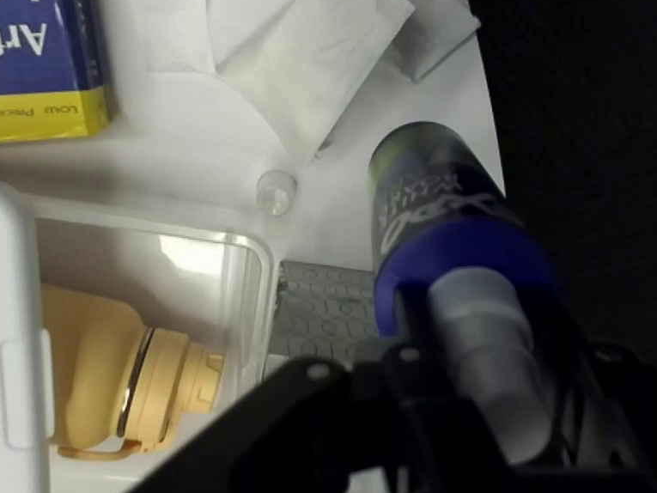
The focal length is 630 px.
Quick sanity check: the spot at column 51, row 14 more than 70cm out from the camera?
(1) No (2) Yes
(1) No
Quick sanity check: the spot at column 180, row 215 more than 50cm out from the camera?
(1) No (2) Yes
(1) No
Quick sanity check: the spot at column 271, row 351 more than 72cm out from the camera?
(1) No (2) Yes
(1) No
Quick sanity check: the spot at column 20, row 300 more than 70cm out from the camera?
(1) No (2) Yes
(1) No
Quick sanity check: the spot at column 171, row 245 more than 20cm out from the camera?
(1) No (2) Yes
(2) Yes
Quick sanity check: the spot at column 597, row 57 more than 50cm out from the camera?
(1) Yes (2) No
(1) Yes
